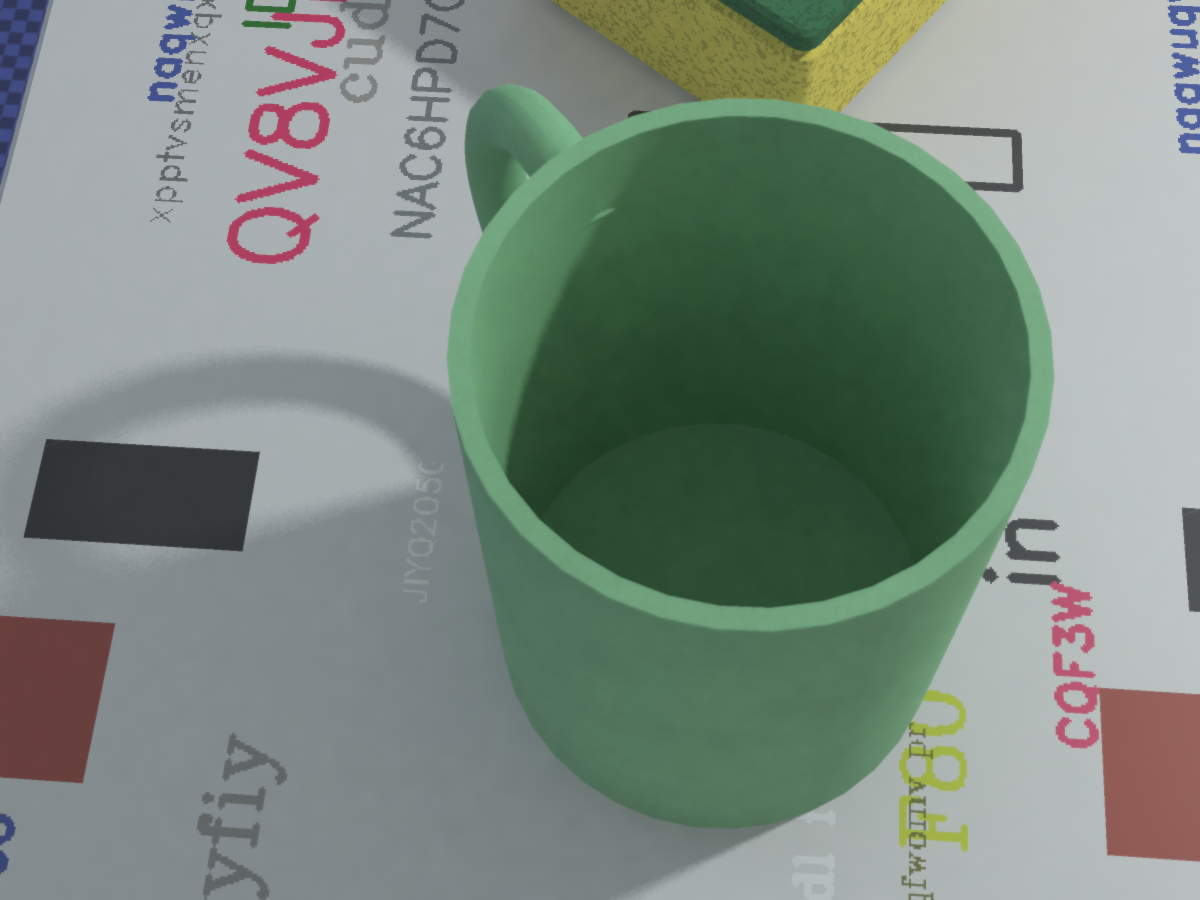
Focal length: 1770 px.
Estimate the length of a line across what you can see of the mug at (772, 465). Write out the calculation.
True size ≈ 7.2 cm
Edges: (460, 447), (1027, 480)
Apparent size = sqrt((1027 - 460)^2 + (480 - 447)^2) = 568 px
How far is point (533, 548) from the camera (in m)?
0.22
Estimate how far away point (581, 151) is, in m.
0.24
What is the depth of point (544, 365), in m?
0.28
